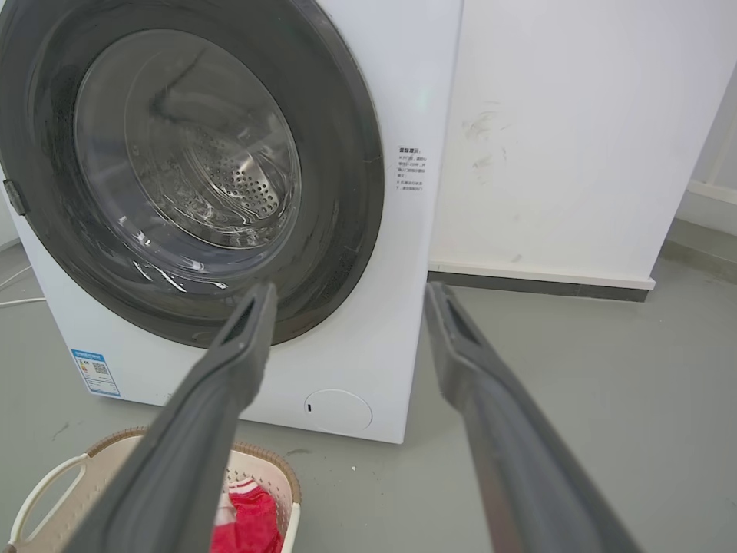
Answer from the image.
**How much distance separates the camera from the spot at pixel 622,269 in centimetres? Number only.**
108.9

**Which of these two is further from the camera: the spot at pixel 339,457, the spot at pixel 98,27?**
spot at pixel 339,457

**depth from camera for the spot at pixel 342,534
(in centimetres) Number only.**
55.6

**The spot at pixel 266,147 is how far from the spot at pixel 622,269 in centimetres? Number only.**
104.8

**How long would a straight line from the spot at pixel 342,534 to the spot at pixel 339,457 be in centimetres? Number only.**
12.5

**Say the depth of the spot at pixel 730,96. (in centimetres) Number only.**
122.6

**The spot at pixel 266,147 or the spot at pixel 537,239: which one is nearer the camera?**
spot at pixel 266,147

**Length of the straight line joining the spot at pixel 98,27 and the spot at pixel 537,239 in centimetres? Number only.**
103.1

